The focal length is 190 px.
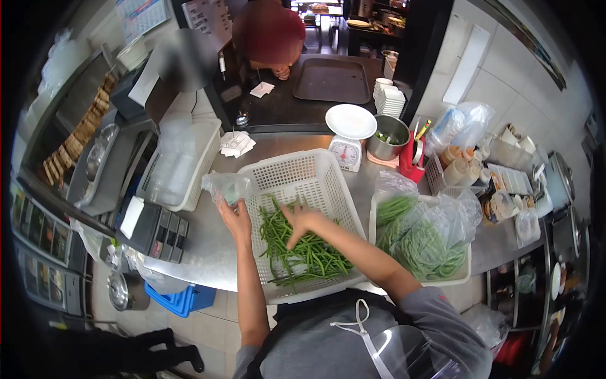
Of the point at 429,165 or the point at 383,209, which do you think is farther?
the point at 429,165

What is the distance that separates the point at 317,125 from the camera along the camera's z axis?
0.729 metres

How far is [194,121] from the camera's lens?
62.6 centimetres

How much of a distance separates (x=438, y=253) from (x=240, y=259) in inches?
18.98

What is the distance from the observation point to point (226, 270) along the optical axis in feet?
1.723

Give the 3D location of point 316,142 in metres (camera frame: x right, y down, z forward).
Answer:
(0.028, -0.196, 0.730)

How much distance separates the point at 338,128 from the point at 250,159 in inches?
14.00

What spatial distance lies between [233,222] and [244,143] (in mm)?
395

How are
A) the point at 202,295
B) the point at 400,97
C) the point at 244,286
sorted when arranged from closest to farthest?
the point at 244,286, the point at 400,97, the point at 202,295

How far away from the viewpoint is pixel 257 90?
817 millimetres

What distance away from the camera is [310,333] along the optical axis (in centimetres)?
21.5

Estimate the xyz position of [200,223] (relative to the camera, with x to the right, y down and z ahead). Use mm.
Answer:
(-391, 108, 614)

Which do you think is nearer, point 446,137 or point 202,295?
point 446,137

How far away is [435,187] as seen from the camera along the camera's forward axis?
583 millimetres

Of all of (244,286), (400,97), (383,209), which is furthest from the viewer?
(400,97)

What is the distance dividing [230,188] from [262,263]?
22.7cm

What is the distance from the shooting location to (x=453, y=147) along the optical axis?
49.3cm

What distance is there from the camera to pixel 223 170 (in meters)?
0.694

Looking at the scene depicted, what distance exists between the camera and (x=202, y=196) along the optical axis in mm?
638

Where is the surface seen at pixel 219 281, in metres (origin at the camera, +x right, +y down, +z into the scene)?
(-0.275, 0.273, 0.506)

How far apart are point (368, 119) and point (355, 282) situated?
46.5 cm

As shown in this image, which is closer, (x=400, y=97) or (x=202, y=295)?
(x=400, y=97)

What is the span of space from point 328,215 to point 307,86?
25.02 inches
